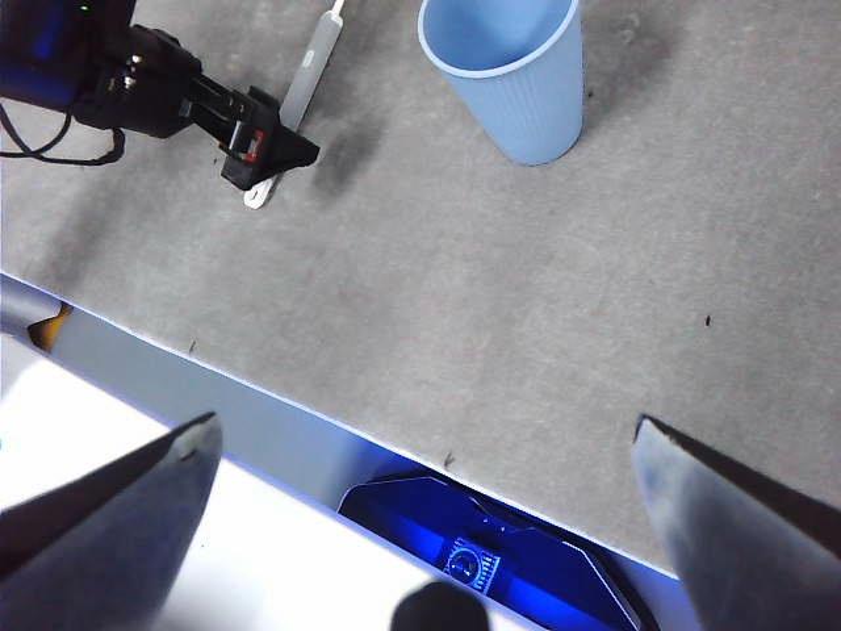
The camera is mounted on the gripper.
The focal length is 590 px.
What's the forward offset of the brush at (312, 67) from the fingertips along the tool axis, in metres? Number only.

0.397

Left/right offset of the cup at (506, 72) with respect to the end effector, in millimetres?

right: 36

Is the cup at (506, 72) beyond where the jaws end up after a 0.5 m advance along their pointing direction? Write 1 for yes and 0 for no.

0

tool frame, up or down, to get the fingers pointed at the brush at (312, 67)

up

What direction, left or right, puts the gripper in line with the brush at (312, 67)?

left

